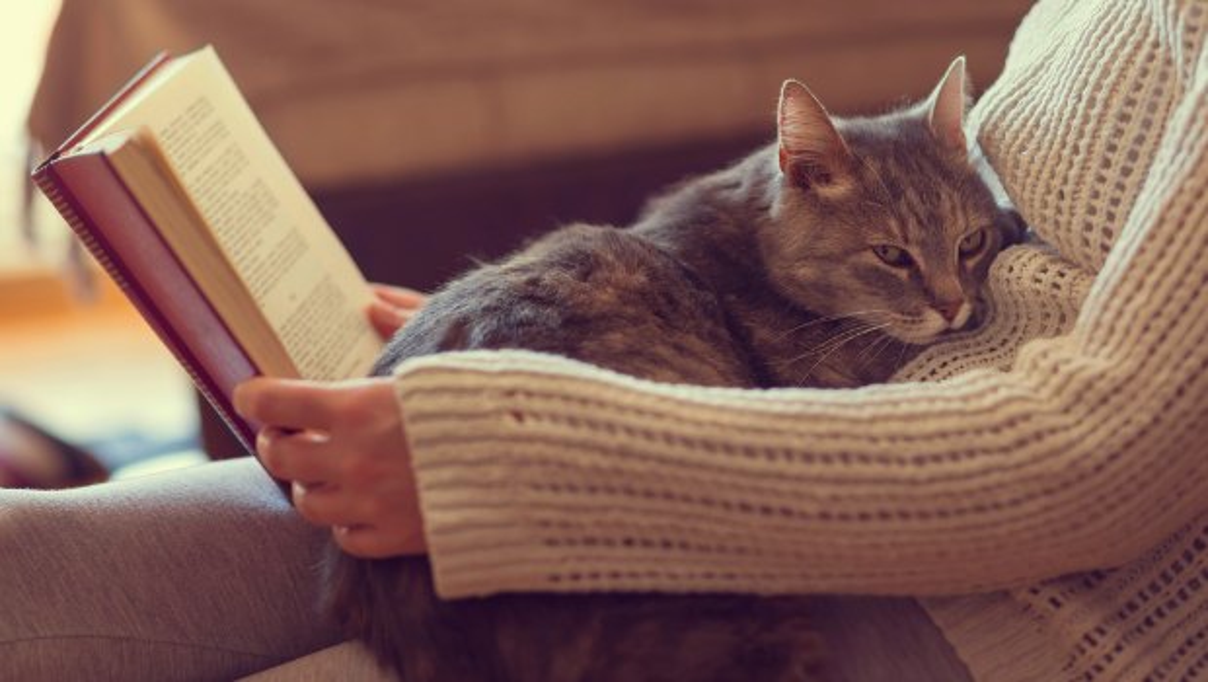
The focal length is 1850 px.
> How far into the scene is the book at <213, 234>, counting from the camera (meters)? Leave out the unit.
0.94
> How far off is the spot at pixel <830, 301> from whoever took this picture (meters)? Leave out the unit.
1.08
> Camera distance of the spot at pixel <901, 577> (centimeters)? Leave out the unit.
85
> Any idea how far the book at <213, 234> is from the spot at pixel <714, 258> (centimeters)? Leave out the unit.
31
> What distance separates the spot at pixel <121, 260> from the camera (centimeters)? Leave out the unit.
91
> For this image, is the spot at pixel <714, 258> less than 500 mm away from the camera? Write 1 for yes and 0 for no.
0
